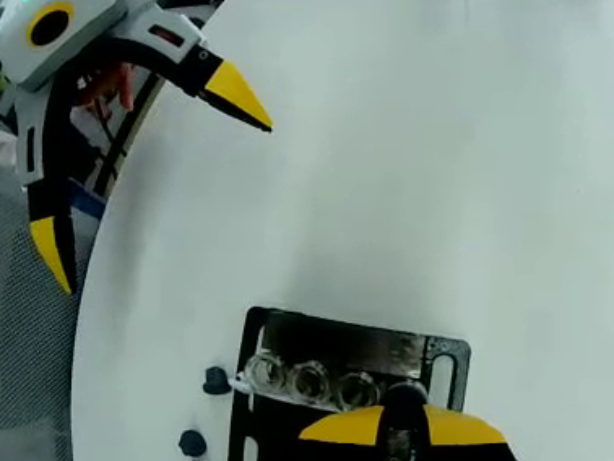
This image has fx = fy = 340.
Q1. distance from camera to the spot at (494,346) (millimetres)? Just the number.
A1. 174

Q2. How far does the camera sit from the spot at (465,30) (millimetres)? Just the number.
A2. 267

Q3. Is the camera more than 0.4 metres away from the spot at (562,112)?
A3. no

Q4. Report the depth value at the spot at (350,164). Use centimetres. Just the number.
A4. 23.9

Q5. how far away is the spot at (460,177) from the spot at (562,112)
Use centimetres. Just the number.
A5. 11.9

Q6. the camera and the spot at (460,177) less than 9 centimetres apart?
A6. no

